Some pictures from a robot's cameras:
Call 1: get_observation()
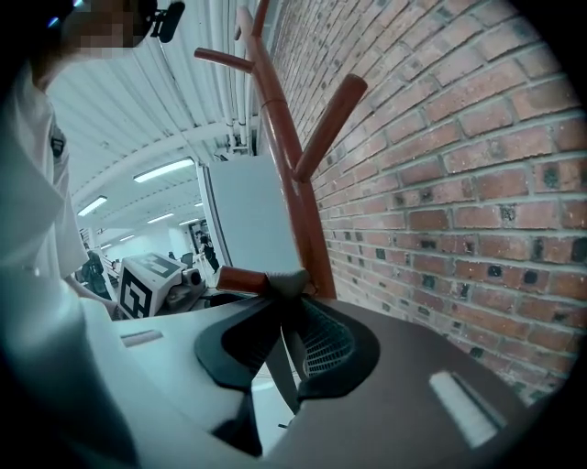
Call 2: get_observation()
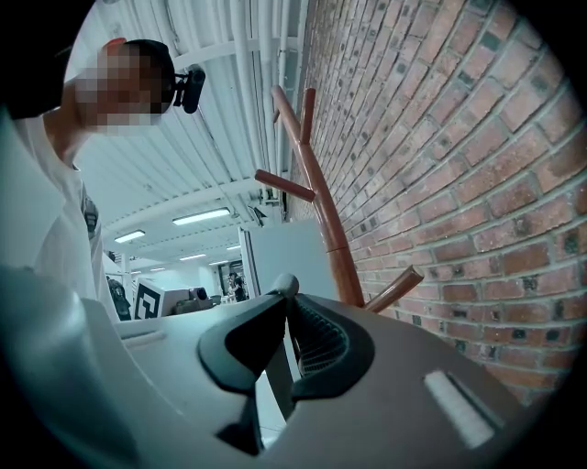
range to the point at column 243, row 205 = 301.1 cm
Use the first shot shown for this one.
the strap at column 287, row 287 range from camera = 10.5 cm
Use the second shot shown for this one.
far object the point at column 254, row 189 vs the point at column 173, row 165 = The point at column 254, row 189
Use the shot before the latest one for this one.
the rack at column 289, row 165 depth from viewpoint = 12.0 cm
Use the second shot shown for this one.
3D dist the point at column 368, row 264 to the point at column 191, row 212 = 349.7 cm
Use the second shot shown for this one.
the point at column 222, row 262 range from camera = 386.5 cm
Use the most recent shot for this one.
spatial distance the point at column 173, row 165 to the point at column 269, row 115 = 161.6 cm
